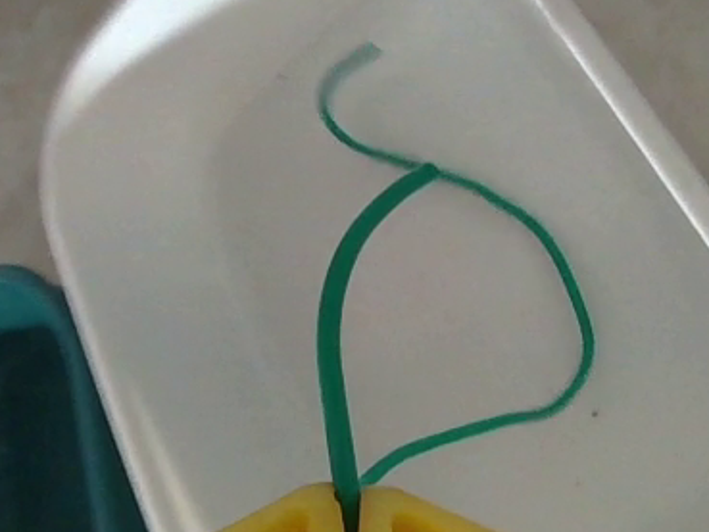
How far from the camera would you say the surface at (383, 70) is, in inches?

9.6 inches.

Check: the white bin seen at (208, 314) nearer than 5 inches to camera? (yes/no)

No.

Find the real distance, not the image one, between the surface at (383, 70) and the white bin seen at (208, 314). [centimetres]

10.0 centimetres.

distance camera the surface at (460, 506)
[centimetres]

22.6 centimetres.

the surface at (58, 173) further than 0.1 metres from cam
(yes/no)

Yes.

